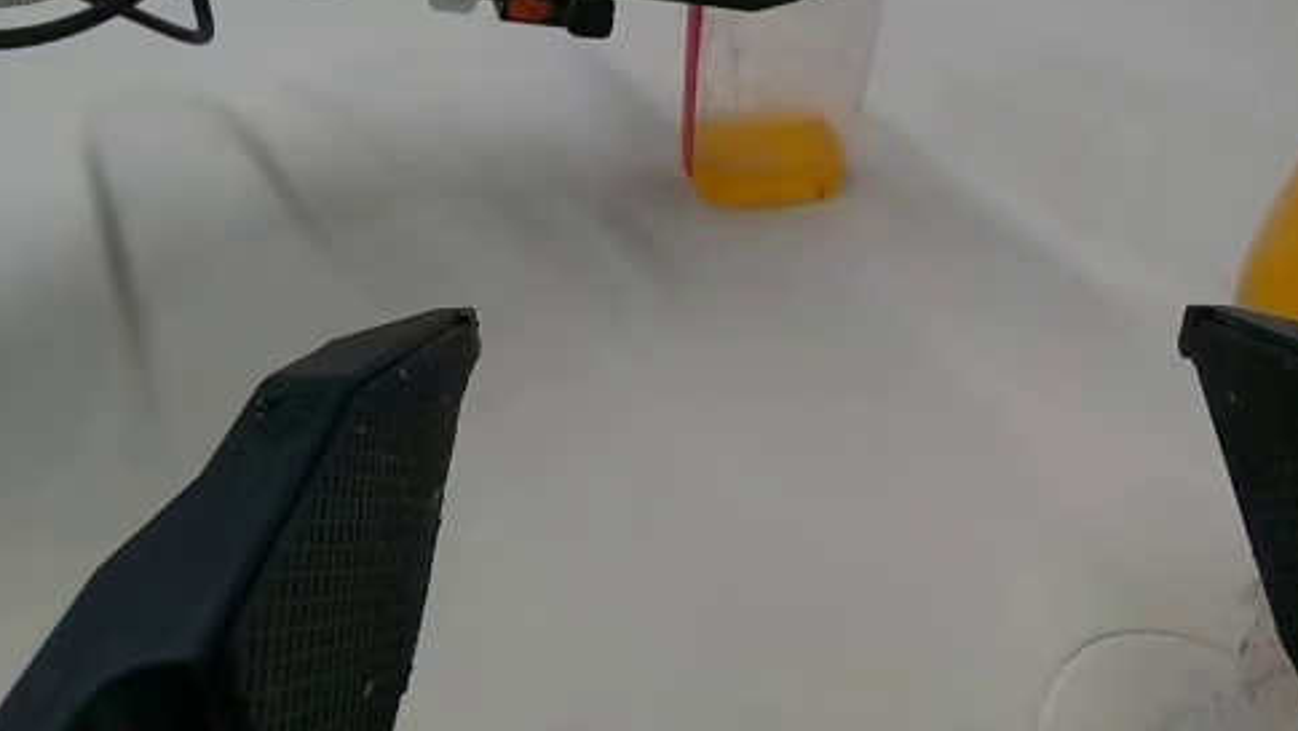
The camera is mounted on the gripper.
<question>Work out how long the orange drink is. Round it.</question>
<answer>roughly 5 cm</answer>
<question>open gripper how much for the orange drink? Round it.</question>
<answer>roughly 3 cm</answer>
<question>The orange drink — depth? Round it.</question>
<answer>roughly 37 cm</answer>
